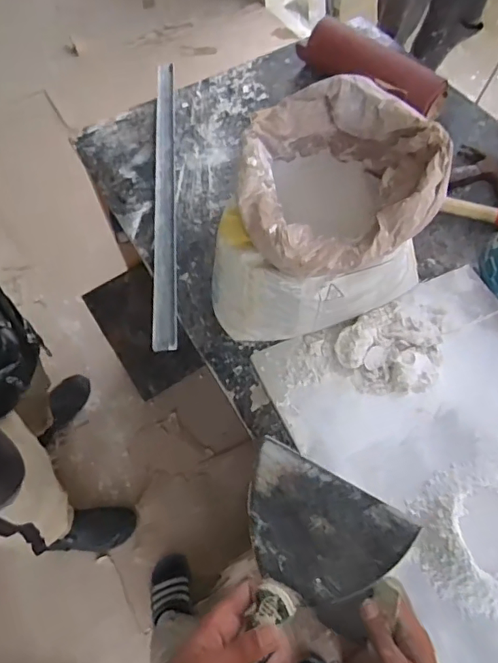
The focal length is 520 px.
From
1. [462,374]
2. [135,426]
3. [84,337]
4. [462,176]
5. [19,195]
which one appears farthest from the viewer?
[19,195]

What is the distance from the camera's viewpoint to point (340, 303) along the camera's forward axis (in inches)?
29.08

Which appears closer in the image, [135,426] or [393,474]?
[393,474]

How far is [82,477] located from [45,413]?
0.846 ft

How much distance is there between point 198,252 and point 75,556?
0.95m

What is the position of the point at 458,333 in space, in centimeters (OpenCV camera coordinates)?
(32.6, 0.4, 80.4)

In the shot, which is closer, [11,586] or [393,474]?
[393,474]

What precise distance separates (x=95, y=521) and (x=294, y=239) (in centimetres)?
110.0

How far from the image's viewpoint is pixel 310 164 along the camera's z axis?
85.6 cm

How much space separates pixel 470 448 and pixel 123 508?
1031 millimetres

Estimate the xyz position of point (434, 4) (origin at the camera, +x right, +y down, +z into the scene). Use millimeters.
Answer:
(589, -1042, 1643)

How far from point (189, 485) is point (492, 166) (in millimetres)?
1106

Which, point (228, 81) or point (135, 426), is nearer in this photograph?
point (228, 81)

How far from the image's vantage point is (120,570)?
54.39 inches

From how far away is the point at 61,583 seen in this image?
136.1 cm

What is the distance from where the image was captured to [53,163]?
7.080ft

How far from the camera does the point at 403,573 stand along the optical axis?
0.65m

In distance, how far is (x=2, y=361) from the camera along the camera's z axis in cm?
70.7

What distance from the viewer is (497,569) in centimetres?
63.4

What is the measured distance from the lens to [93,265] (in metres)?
1.91

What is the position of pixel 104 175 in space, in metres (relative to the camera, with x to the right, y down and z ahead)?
(-0.292, -0.316, 1.049)

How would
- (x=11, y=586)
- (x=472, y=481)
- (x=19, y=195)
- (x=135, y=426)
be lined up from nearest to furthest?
1. (x=472, y=481)
2. (x=11, y=586)
3. (x=135, y=426)
4. (x=19, y=195)

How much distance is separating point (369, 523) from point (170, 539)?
1132 mm
